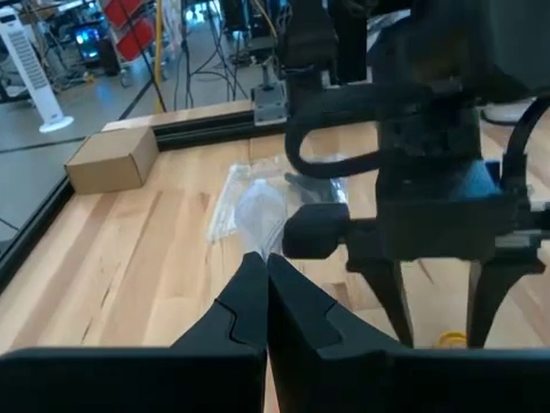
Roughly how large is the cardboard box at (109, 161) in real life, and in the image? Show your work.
Physical size: about 13.3 cm
Edges: (65, 167), (156, 155)
Size in the image = sqrt((156 - 65)^2 + (167 - 155)^2) = 92 px
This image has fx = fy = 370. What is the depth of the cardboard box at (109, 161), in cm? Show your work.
Distance from the camera = focal length * physical size / size in the image = 370 * 13.3 / 92 = 53.5 cm
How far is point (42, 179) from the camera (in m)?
2.363
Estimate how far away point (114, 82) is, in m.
4.021
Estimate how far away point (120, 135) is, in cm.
57.6
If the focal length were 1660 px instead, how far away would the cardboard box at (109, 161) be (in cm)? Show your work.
Distance from the camera = focal length * physical size / size in the image = 1660 * 13.3 / 92 = 240.0 cm
